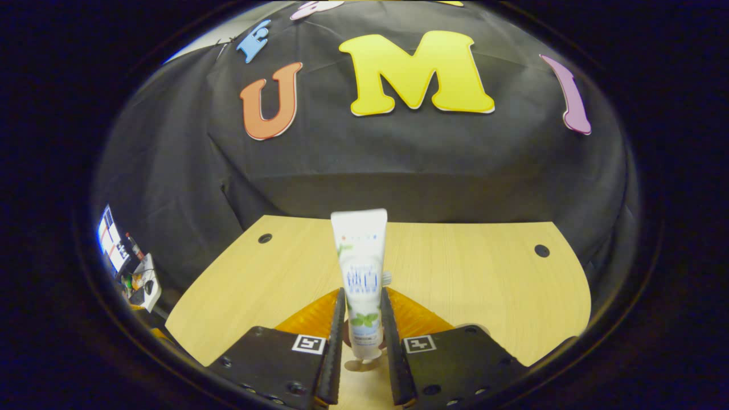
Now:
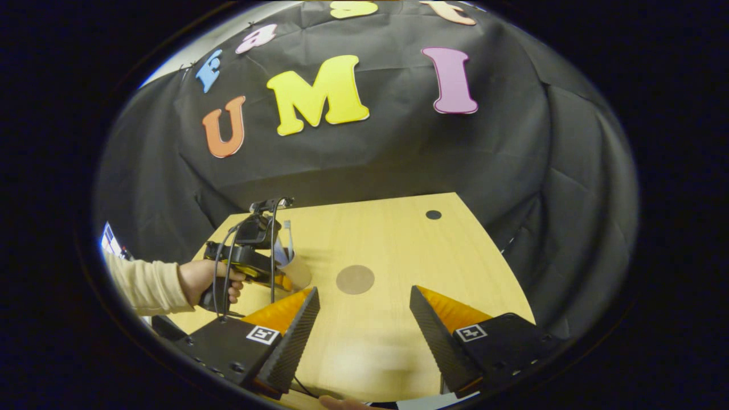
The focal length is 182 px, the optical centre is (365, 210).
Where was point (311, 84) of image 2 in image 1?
[410, 53]
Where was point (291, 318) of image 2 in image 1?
on the gripper
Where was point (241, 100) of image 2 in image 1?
[296, 67]
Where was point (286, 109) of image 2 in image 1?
[369, 79]
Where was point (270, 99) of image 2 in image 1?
[342, 66]
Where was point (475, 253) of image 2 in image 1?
[577, 301]
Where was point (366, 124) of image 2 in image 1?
[488, 122]
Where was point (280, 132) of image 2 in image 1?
[355, 110]
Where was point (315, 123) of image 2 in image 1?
[415, 104]
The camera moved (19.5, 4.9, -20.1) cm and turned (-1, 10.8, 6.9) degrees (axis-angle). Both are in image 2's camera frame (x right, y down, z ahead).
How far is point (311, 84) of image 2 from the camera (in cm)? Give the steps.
Same point in image 1: (410, 53)
Lens distortion: too large to triangulate
Estimated depth ≈ 47.7 cm
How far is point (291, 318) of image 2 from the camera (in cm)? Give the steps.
Same point in image 1: it moves with the camera, so can't triangulate
Estimated depth ≈ 9.1 cm
